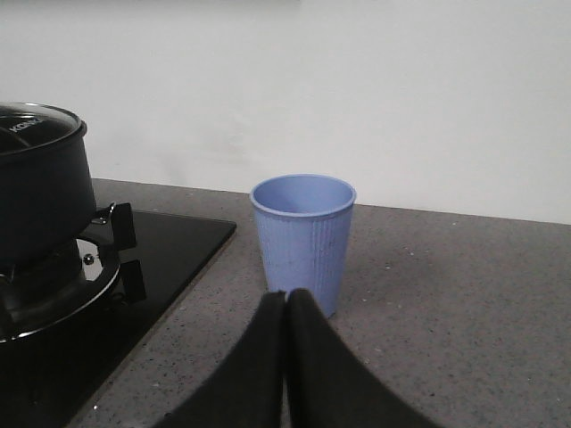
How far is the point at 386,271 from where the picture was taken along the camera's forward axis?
439 mm

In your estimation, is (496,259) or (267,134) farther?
(267,134)

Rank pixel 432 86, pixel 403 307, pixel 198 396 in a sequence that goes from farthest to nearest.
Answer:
pixel 432 86 > pixel 403 307 > pixel 198 396

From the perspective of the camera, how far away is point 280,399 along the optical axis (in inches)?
3.02

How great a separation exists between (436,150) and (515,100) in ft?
0.311

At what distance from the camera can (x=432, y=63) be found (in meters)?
0.484

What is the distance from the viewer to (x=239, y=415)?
60mm

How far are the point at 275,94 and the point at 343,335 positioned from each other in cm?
31.3

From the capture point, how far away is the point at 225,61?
1.778 ft

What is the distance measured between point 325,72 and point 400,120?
0.344 feet

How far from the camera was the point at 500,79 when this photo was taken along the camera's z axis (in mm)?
473

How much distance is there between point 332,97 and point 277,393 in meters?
0.486

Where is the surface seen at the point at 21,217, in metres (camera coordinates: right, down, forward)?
(-0.189, 0.010, 0.320)

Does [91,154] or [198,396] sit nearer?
[198,396]

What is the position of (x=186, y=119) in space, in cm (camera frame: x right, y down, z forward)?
(-12.7, -11.3, 58.5)

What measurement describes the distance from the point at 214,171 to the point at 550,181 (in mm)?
414

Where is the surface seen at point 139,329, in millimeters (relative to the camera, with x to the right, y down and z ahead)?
(-115, 101, 354)

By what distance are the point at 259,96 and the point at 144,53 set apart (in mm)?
159

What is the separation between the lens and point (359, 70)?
0.508 meters

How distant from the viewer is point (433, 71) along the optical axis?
19.20 inches

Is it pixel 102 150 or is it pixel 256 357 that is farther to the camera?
pixel 102 150

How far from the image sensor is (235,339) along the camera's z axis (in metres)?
0.350

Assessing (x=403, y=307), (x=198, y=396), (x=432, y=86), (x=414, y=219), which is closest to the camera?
(x=198, y=396)
